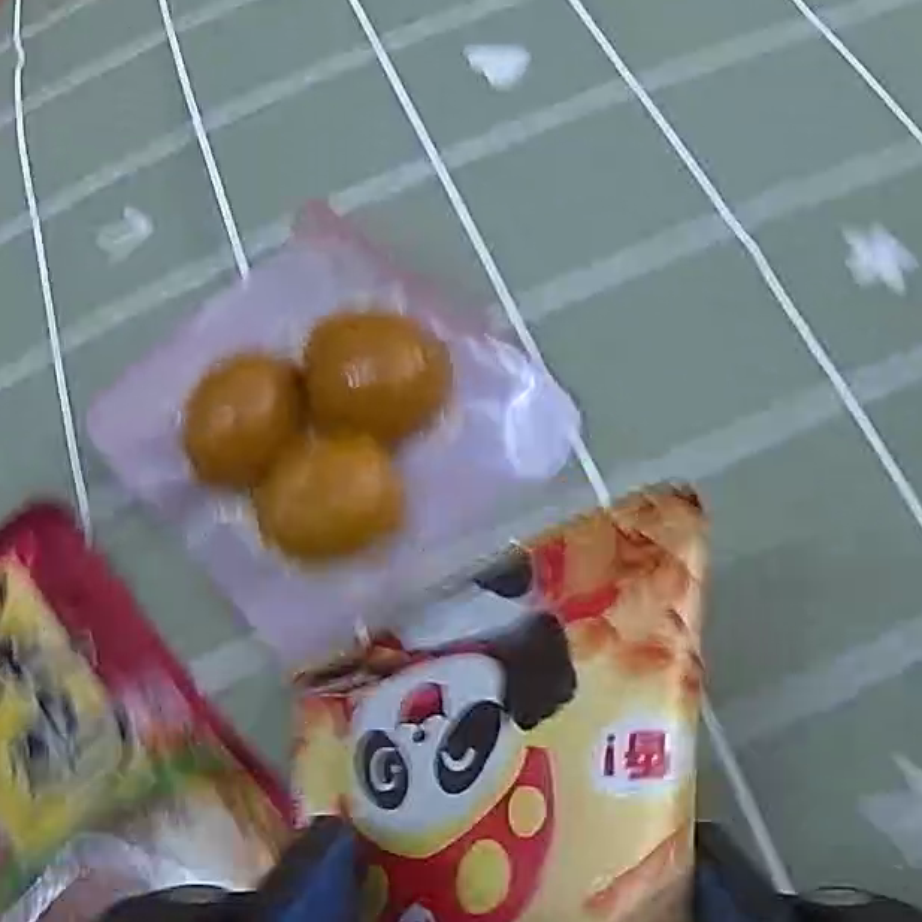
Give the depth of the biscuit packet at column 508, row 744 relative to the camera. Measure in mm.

It's roughly 122mm from the lens.

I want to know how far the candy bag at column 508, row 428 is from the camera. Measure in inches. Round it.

8in or so.

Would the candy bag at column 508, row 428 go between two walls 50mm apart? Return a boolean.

false

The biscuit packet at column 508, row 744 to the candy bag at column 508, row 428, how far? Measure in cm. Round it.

It's about 11cm.

